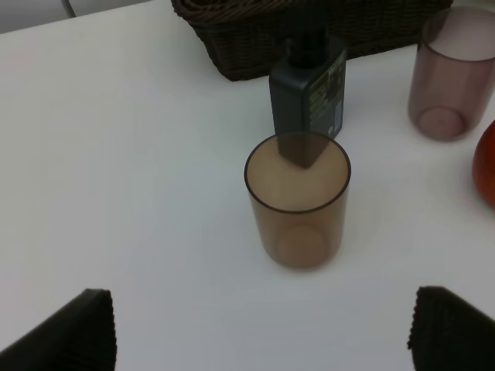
**Question:** Take the dark basket at pixel (236, 30) as the reference point: in the frame, is the apple up or down from it?
**Answer:** down

**Question:** Camera directions only: what left/right, up/down and forward/back move takes the dark basket at pixel (236, 30) to the translucent brownish cup at pixel (296, 171)? A rough figure will do.
**Answer:** 5 centimetres to the right, then 14 centimetres down, then 9 centimetres back

**Question:** Where the translucent brownish cup is the reference, is the apple right or left of it in the photo?
**Answer:** right

**Question:** From this view, does the translucent brownish cup appear narrower than 3 centimetres?
**Answer:** no

